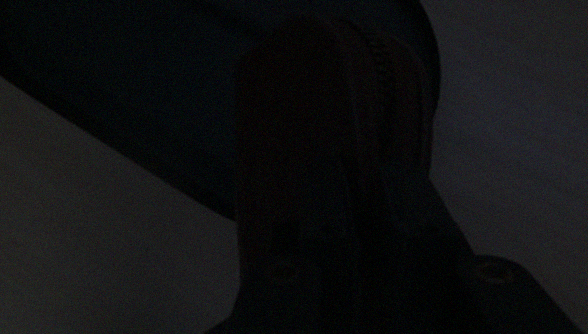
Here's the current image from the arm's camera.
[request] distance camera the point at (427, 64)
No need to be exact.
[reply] 25 cm.
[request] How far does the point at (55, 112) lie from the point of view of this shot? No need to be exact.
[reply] 30 cm.
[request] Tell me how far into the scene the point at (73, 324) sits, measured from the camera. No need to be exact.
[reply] 30 cm.
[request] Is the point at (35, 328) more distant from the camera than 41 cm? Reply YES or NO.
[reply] NO.
